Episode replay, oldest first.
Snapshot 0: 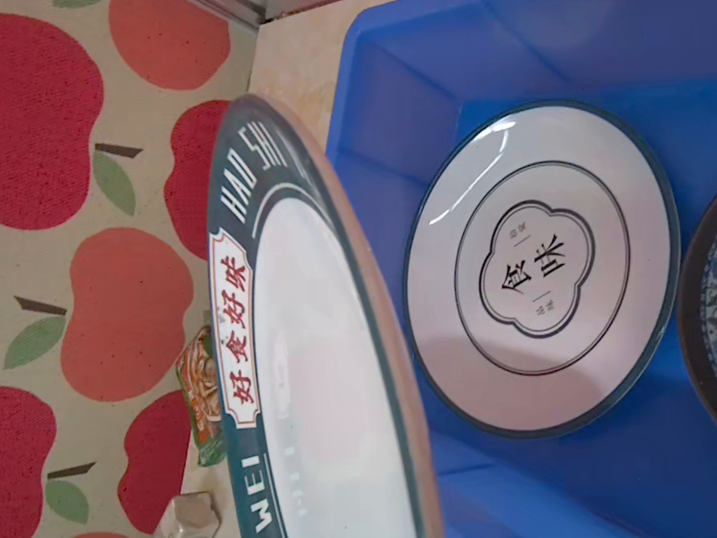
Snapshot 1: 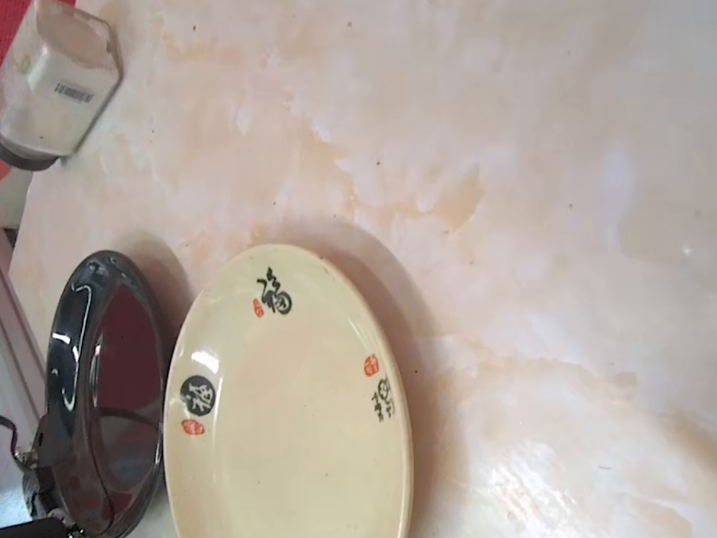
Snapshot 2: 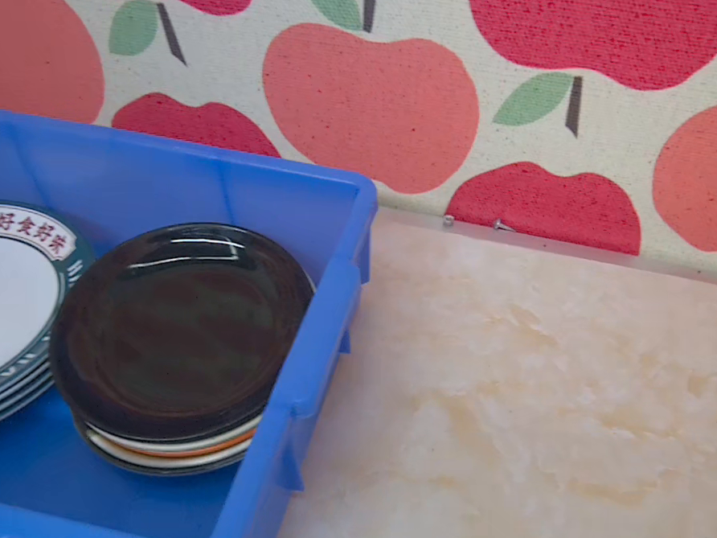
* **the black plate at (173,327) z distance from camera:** 360 mm
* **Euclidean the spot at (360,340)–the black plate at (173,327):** 123 mm
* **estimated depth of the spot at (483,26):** 412 mm
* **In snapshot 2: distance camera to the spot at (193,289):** 377 mm
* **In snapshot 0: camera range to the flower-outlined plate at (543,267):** 291 mm
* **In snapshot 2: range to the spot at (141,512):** 316 mm
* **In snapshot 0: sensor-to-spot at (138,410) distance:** 689 mm
